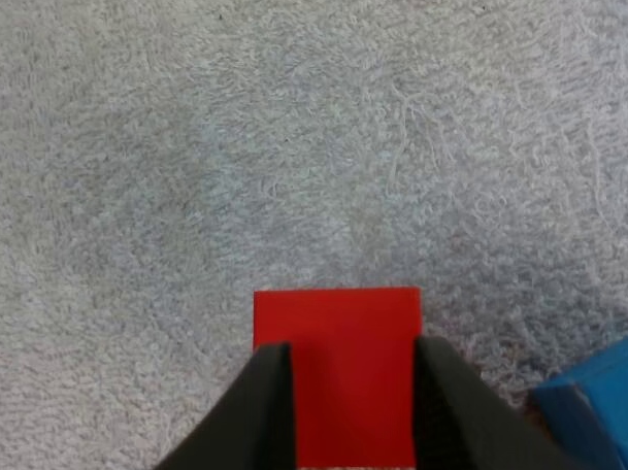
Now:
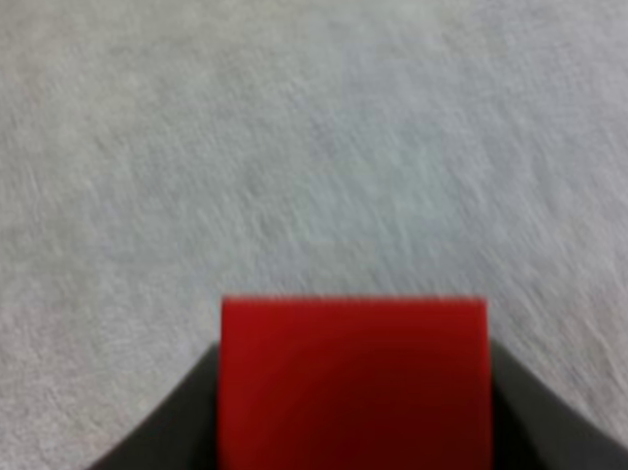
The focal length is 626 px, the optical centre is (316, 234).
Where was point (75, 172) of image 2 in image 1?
[193, 56]
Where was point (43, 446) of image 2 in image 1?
[137, 370]
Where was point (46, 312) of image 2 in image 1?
[151, 216]
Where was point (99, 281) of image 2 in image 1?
[212, 186]
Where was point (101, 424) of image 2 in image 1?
[204, 351]
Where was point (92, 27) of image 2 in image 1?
out of view
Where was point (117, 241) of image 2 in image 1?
[235, 140]
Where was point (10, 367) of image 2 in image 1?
[107, 275]
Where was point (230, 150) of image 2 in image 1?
[377, 39]
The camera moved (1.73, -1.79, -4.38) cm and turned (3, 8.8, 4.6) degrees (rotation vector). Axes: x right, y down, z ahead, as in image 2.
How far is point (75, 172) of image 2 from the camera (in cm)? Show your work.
Same point in image 1: (193, 56)
Lens distortion: small
Without the rotation = (193, 56) rotated by (-3, -8.8, -4.6) degrees = (78, 98)
Disparity in y = 98 − 172 = -74 px
Pixels from centre = 98 − 234 = -136 px
Depth = (focal length × move down − pixels from centre × move ahead) / disparity = (626 × (-1.79) − (-136) × (-4.38)) / (-74) = (-1120.54 − 595.68) / (-74) = -1716.22 / (-74) = 23.2 cm
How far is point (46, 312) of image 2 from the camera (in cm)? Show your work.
Same point in image 1: (151, 216)
Lens distortion: small
Without the rotation = (151, 216) rotated by (-3, -8.8, -4.6) degrees = (43, 267)
Disparity in y = 267 − 312 = -45 px
Pixels from centre = 267 − 234 = 33 px
Depth = (focal length × move down − pixels from centre × move ahead) / disparity = (626 × (-1.79) − 33 × (-4.38)) / (-45) = (-1120.54 − (-144.54)) / (-45) = -976 / (-45) = 21.7 cm
